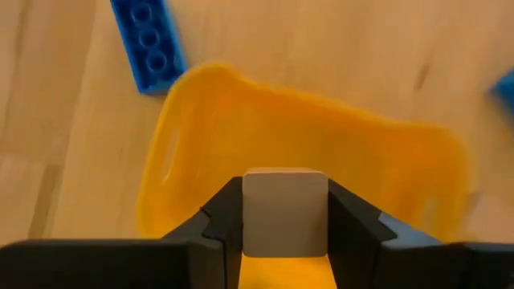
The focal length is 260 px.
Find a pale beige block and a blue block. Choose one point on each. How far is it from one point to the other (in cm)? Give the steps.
Pale beige block: pixel (284, 192), depth ≈ 8.7 cm
Blue block: pixel (143, 17), depth ≈ 16.6 cm
Difference in the image plane ≈ 12.9 cm
Depth difference = 16.6 - 8.7 = 7.9 cm
Distance = sqrt(difference in the image plane^2 + depth difference^2) = sqrt(12.9^2 + 7.9^2) = 15.1 cm
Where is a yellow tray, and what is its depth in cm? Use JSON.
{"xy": [238, 125], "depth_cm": 18.5}
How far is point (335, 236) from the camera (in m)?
0.085
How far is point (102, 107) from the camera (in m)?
0.184
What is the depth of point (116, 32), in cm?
18.3
